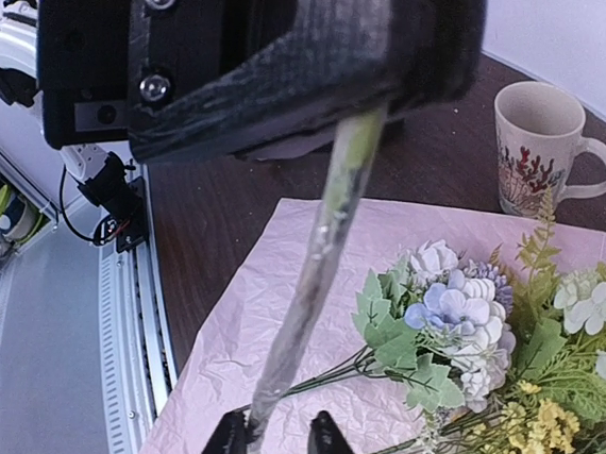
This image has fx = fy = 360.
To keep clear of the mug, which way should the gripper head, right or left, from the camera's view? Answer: left
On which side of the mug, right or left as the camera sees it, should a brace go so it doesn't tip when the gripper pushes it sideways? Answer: right
